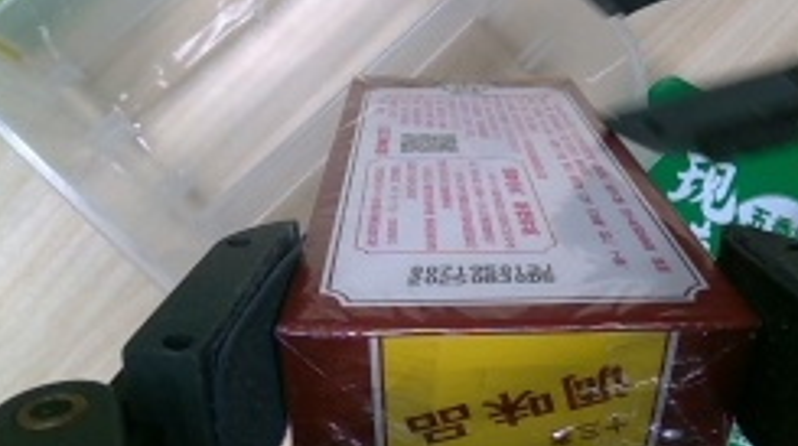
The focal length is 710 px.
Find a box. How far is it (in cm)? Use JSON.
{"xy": [516, 323], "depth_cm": 8.1}
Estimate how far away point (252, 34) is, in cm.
24.5
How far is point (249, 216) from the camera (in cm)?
23.8
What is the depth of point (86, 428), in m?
0.066
